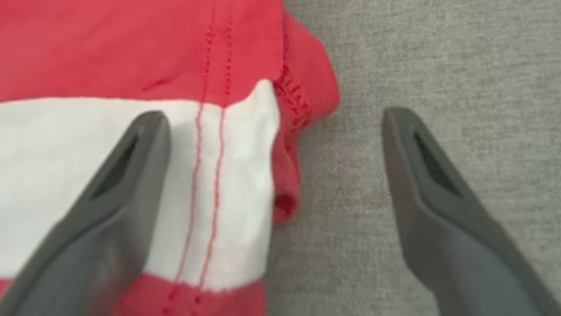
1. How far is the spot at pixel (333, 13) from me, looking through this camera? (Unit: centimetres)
Approx. 17.1 centimetres
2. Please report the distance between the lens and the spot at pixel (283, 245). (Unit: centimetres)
Approx. 13.4 centimetres
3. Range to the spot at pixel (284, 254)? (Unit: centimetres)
Approx. 13.3 centimetres
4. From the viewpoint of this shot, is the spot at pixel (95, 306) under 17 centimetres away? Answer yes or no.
Yes
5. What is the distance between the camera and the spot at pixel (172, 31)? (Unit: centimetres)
Approx. 13.7 centimetres
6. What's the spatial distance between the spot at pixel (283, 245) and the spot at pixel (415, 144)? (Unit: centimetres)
Approx. 4.8 centimetres
